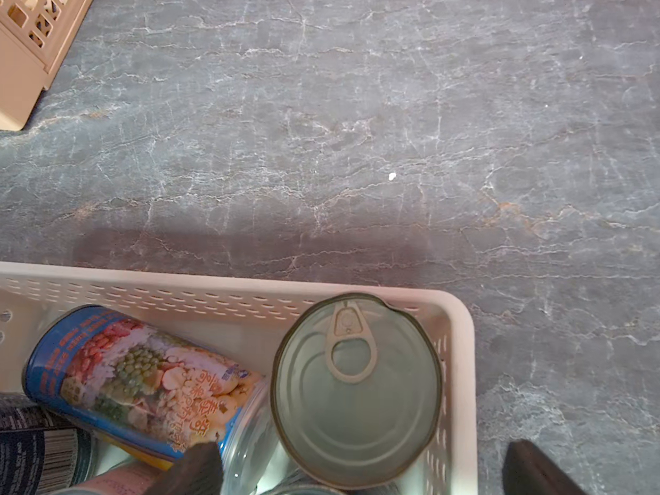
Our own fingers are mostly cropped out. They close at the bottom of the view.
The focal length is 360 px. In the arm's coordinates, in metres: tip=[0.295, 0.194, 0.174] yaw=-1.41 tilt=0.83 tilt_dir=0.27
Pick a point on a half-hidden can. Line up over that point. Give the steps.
Half-hidden can: at (357, 365)
Where the gripper would land: (373, 445)
Error right in the image ≈ -0.006 m
Error up in the image ≈ 0.029 m
Image right, in the arm's axes = (cos(yaw), sin(yaw)) = (cos(-1.41), sin(-1.41)) = (0.160, -0.987)
Image up, in the arm's axes = (-sin(yaw), cos(yaw)) = (0.987, 0.160)
Move = error right · image right + error up · image up = -0.006 · (0.160, -0.987) + 0.029 · (0.987, 0.160) = (0.028, 0.011) m
Goal = tip + move = (0.295, 0.194) + (0.028, 0.011) = (0.323, 0.205) m
Length of the move = √(0.028² + 0.011²) = 0.030 m
Lined up before moving (within 0.02 m)? 0.030 ≥ 0.02, so no
